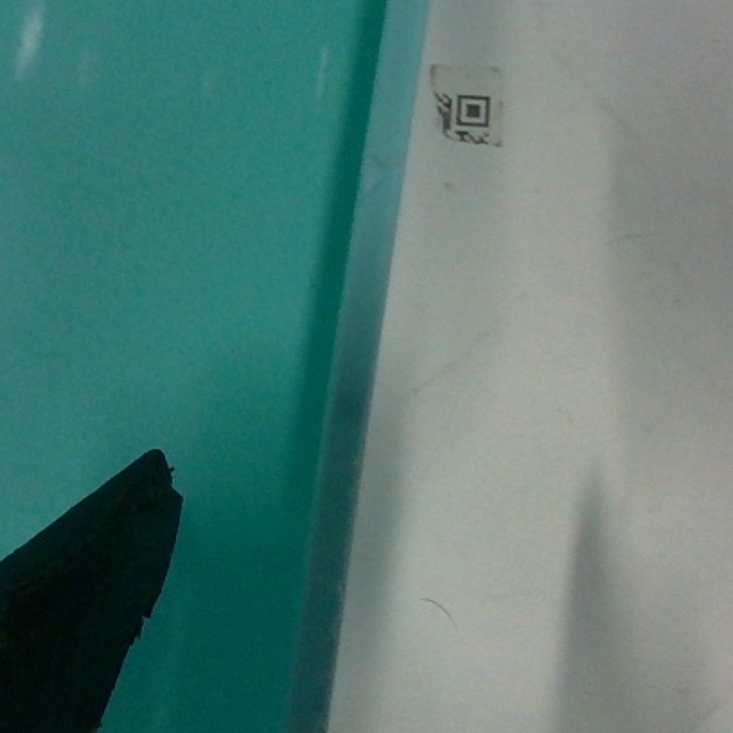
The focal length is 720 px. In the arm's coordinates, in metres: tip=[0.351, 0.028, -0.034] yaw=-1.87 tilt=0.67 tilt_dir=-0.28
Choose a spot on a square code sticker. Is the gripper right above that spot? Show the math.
Square code sticker: pixel (469, 106)
Going straight down, the gripper lands at: (451, 451)
Gap right in the picture ≈ 0.005 m
Gap up in the picture ≈ 0.086 m
Picture right, in the arm's axes = (cos(yaw), sin(yaw)) = (cos(-1.87), sin(-1.87)) = (-0.295, -0.956)
Picture up, in the arm's axes = (-sin(yaw), cos(yaw)) = (0.956, -0.295)
Move = gap right × picture right + gap up × picture up = 0.005 × (-0.295, -0.956) + 0.086 × (0.956, -0.295) = (0.081, -0.030) m
Target = tip + move = (0.351, 0.028) + (0.081, -0.030) = (0.432, -0.002) m
Length of the move = √(0.081² + (-0.030)²) = 0.086 m
Lined up (within 0.02 m)? 0.086 ≥ 0.02, so no
